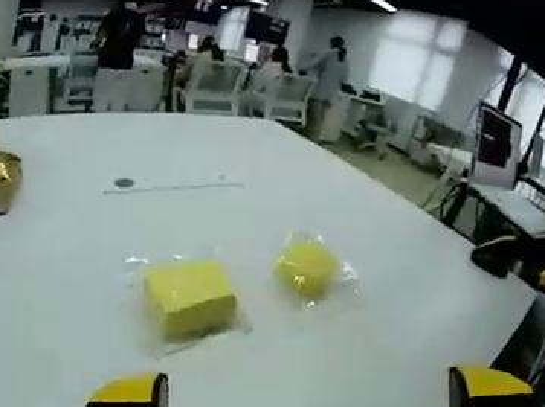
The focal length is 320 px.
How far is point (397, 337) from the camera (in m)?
0.396
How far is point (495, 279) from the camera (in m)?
0.615
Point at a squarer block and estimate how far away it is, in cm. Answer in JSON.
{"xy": [191, 294], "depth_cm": 31.0}
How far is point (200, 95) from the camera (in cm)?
259.2
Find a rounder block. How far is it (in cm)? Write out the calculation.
Position in the image: (307, 269)
Endpoints: (284, 251), (330, 284)
Apparent span = √((330 - 284)² + (284 - 251)²) = 57 px
Real span ≈ 7.5 cm
Distance = focal length × real span / apparent span = 320 × 7.5 / 57 = 42.1 cm
